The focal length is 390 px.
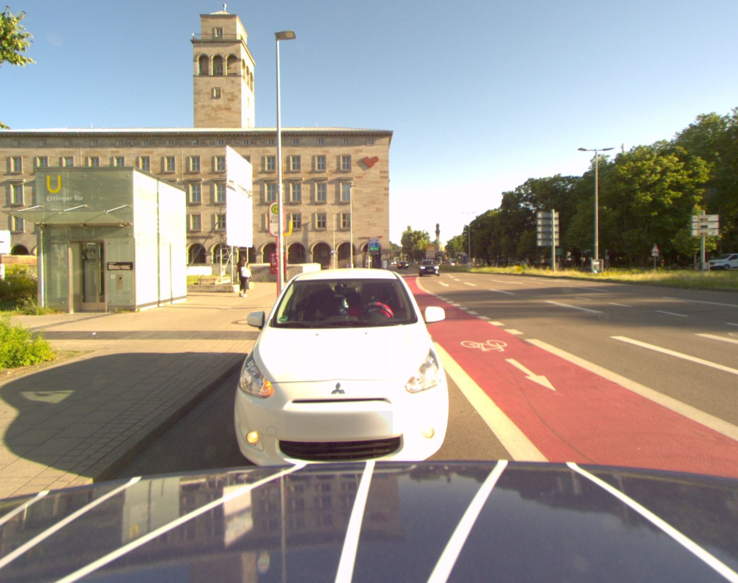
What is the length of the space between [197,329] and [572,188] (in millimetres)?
76237

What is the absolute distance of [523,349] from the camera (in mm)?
7118

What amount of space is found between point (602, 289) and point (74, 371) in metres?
19.5

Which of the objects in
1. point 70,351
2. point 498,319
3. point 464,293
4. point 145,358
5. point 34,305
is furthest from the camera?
point 464,293

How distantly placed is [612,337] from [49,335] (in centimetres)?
1190

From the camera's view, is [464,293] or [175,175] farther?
[175,175]

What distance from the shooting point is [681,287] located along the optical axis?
16.2m

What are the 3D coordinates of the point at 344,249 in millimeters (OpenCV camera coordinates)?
(-3806, -6569, 59230)

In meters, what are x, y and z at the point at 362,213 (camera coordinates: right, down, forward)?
(-0.97, -11.32, 55.37)

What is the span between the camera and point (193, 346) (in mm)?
7480

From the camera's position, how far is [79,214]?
11172 millimetres

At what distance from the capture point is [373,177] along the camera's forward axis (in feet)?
180

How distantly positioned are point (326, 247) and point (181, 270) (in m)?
45.7

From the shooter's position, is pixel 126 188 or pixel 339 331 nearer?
pixel 339 331

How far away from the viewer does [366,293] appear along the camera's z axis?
405cm

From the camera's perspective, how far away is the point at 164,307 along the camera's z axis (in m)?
13.1

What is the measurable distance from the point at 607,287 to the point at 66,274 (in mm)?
21410

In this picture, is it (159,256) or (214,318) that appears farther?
(159,256)

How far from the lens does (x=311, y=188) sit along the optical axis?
5496cm

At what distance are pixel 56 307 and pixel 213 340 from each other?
266 inches

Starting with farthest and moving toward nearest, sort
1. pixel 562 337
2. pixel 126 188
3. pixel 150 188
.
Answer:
1. pixel 150 188
2. pixel 126 188
3. pixel 562 337

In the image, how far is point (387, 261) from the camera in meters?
55.7

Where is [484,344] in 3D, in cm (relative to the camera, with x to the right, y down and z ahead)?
(224, 100, 764)
